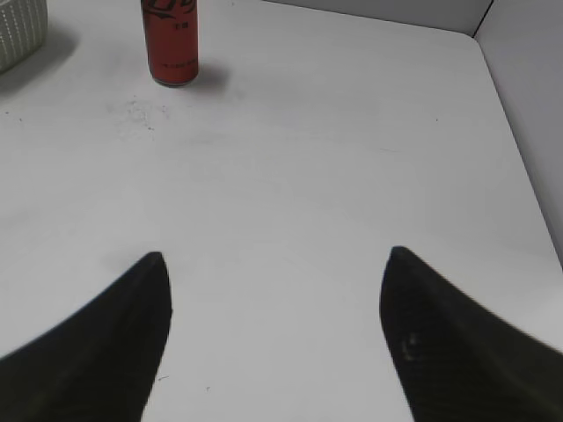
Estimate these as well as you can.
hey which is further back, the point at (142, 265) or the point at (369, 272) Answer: That would be the point at (369, 272).
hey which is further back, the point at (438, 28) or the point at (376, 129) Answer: That would be the point at (438, 28).
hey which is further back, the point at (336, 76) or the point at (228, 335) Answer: That would be the point at (336, 76).
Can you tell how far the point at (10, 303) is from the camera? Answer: 31.6 cm, roughly.
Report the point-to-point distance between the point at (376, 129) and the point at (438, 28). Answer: My estimate is 27.0 cm.
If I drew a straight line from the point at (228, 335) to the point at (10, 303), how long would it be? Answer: 16.0 cm
